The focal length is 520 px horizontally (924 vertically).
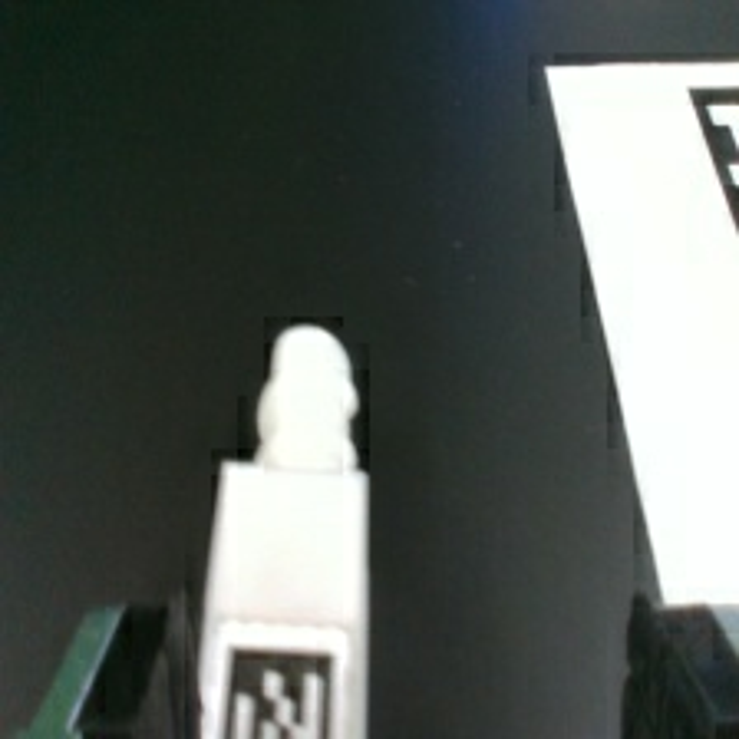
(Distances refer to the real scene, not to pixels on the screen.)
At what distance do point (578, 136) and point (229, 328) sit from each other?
0.131 metres

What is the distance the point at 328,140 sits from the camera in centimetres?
19.2

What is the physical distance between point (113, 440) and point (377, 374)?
0.076 m

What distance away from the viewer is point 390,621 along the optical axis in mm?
132

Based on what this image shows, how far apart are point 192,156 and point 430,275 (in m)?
0.090

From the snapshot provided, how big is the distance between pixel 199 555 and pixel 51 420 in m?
0.053

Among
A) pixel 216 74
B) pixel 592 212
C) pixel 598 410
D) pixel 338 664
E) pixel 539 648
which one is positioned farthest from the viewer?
pixel 216 74

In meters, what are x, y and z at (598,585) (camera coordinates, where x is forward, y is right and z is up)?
(0.136, 0.058, -0.032)

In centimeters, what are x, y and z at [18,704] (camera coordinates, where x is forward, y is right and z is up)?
(12.4, -8.5, -4.6)

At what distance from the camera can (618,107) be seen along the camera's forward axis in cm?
19.9

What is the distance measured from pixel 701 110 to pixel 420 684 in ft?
0.545

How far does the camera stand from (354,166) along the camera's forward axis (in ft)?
0.616

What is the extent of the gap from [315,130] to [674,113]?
136 mm

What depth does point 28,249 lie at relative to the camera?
0.173 m

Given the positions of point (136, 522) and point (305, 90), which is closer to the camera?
point (136, 522)

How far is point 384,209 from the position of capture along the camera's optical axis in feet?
0.593

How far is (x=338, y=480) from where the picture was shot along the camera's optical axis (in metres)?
0.111

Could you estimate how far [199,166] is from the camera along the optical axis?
0.615 feet

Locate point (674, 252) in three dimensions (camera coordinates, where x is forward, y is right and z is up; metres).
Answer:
(0.175, 0.100, 0.021)

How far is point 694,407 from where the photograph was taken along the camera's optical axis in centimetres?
15.4

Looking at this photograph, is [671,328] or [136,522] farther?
[671,328]

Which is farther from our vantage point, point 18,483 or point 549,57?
point 549,57

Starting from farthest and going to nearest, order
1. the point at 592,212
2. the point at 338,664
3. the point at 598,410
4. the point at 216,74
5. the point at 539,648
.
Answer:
the point at 216,74 > the point at 592,212 > the point at 598,410 > the point at 539,648 > the point at 338,664
